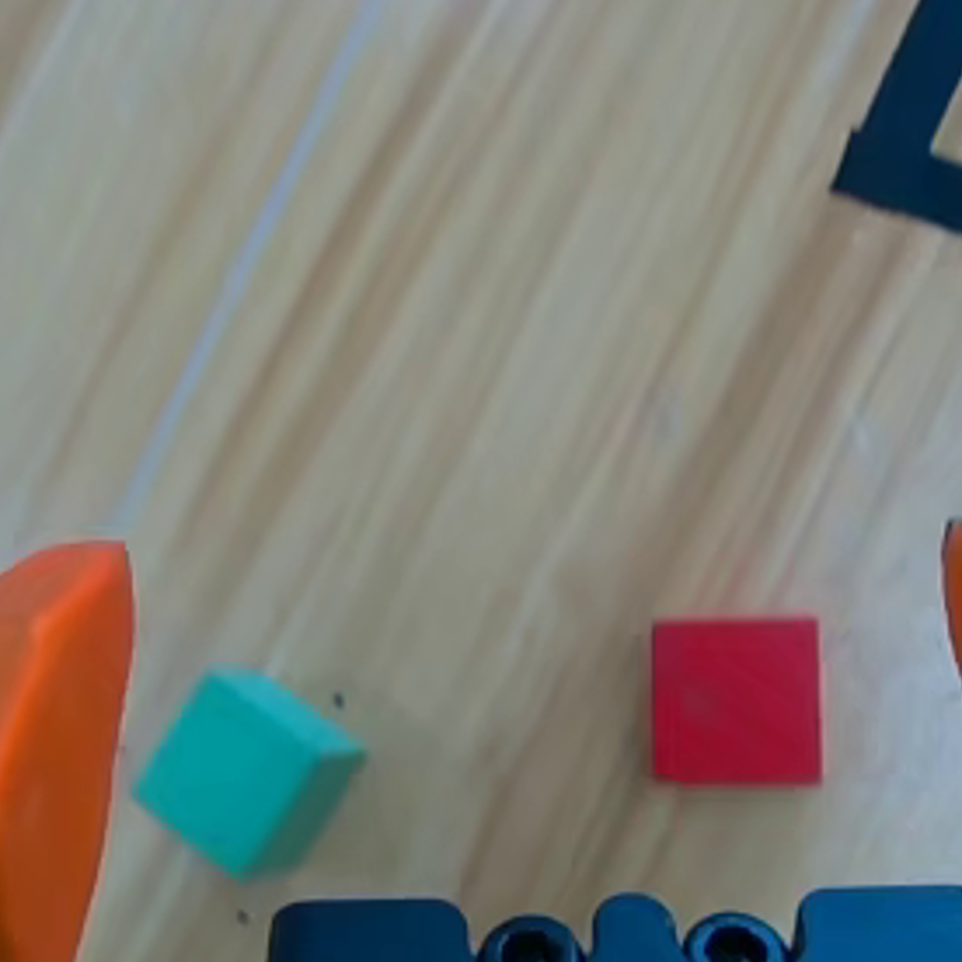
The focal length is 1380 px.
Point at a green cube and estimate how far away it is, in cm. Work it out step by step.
Position in the image: (245, 775)
Opposite edges: (175, 726), (323, 825)
Size in pixels = sqrt((323 - 175)^2 + (825 - 726)^2) = 178 px
True size ≈ 5.0 cm
Distance = focal length * true size / size in pixels = 1380 * 5.0 / 178 = 38.8 cm
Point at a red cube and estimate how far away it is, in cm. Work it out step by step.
Position in the image: (733, 677)
Opposite edges: (653, 702), (817, 702)
Size in pixels = 817 - 653 = 164 px
True size ≈ 3.8 cm
Distance = focal length * true size / size in pixels = 1380 * 3.8 / 164 = 32.0 cm
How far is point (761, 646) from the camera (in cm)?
32.8
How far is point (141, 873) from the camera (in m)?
0.400
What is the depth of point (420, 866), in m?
0.380
